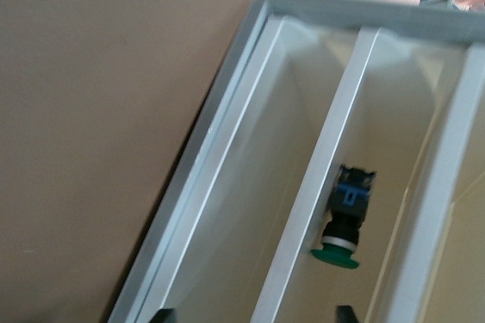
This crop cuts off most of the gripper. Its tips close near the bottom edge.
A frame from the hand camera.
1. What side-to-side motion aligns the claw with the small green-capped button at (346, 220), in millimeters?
59 mm right.
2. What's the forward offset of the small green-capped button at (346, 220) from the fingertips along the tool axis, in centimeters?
7.7 cm.
